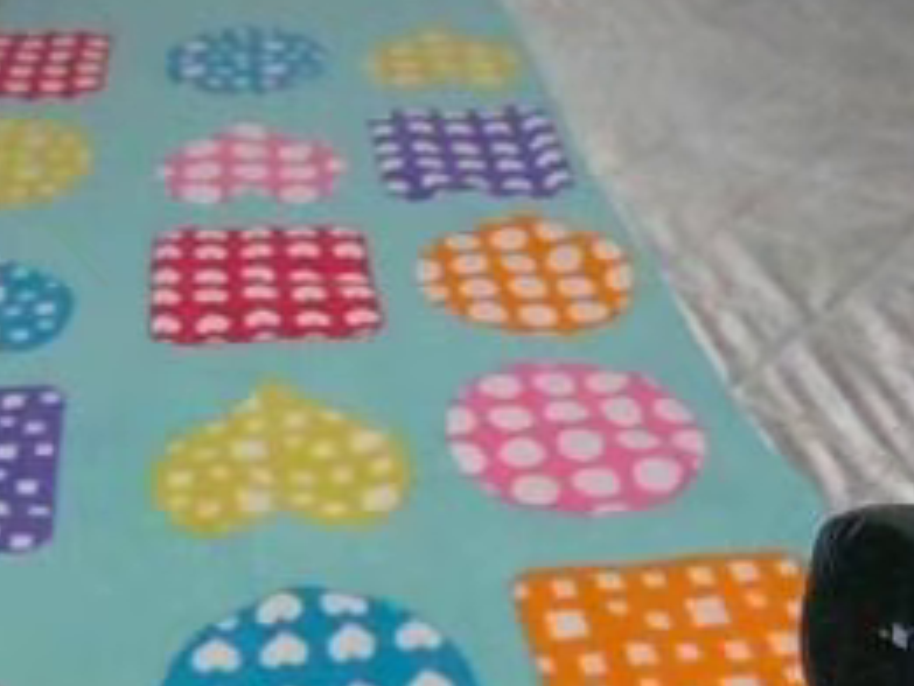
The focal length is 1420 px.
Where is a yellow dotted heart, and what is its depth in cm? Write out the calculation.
Pixel: (295, 456)
Edges: (160, 465), (401, 447)
Apparent span = sqrt((401 - 160)^2 + (465 - 447)^2) = 242 px
Physical span ≈ 12.2 cm
Distance = focal length * physical span / apparent span = 1420 * 12.2 / 242 = 71.6 cm
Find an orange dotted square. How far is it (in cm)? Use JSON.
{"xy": [670, 666], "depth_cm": 59.8}
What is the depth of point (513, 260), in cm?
87.2
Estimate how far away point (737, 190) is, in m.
0.961
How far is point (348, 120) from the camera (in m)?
1.032
